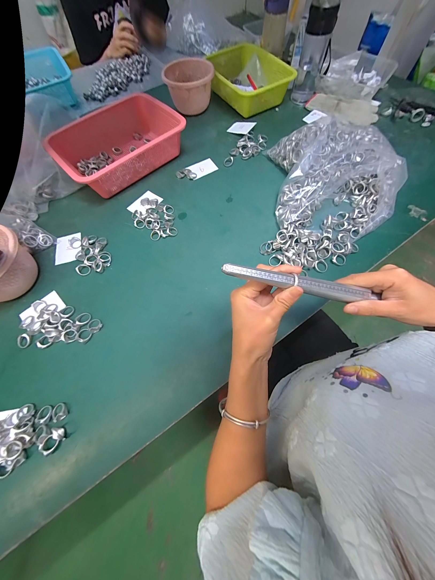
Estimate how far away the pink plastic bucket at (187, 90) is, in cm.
61.1
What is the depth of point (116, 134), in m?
0.486
